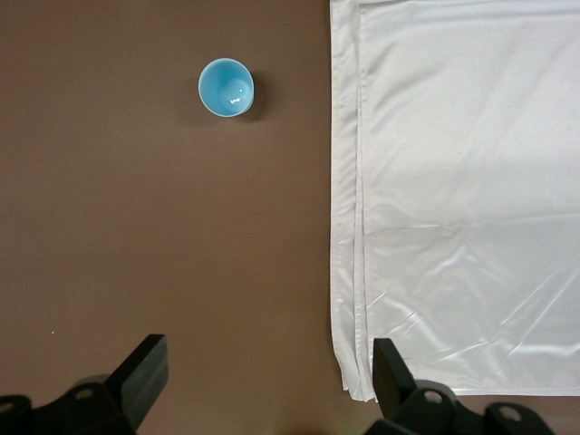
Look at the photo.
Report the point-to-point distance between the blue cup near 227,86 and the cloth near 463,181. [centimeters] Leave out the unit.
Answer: 41.4
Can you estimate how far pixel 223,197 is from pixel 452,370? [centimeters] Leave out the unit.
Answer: 52.8
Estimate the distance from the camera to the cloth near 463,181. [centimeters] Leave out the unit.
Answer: 58.0
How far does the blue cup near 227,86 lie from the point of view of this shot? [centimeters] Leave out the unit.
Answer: 54.9
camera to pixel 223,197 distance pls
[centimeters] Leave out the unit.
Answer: 58.8
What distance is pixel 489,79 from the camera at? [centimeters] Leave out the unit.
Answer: 54.6
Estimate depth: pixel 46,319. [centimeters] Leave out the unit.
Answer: 63.6
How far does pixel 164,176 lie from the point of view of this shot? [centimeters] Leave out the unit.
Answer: 58.2
